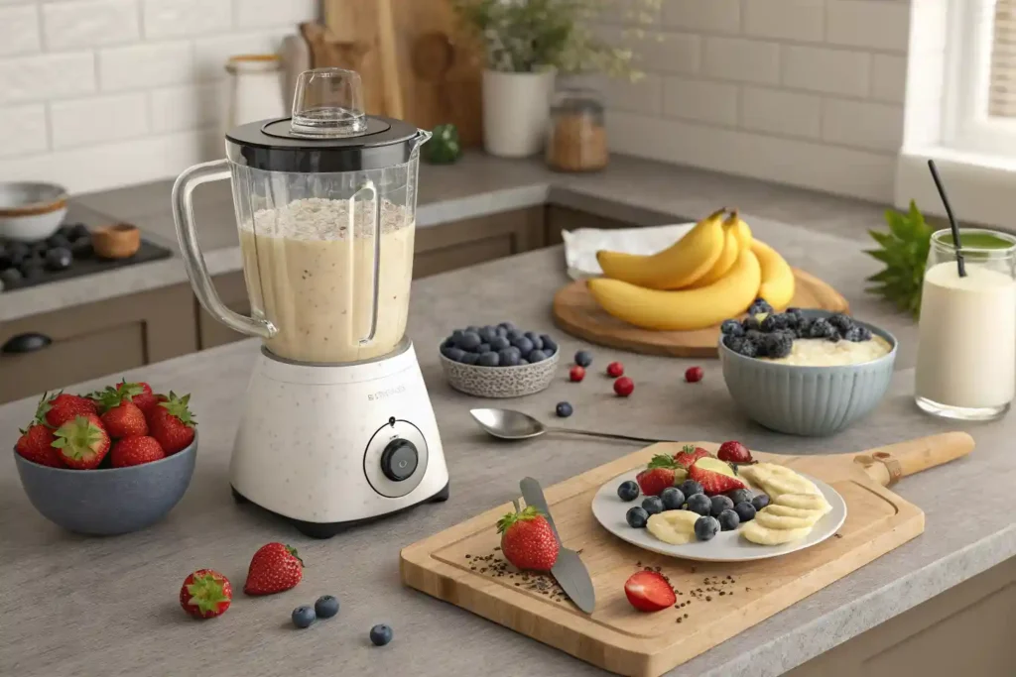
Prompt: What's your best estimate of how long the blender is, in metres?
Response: Roughly 0.37 m.

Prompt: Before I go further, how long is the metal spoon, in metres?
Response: Roughly 0.18 m.

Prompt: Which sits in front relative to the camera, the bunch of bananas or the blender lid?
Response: The blender lid.

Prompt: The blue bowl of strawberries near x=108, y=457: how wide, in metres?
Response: Roughly 0.14 m.

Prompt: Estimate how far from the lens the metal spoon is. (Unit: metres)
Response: Roughly 1.84 m.

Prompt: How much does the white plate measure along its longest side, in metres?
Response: Roughly 0.19 m.

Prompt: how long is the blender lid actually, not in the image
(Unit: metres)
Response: Roughly 0.15 m.

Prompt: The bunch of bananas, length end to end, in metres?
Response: Roughly 0.21 m.

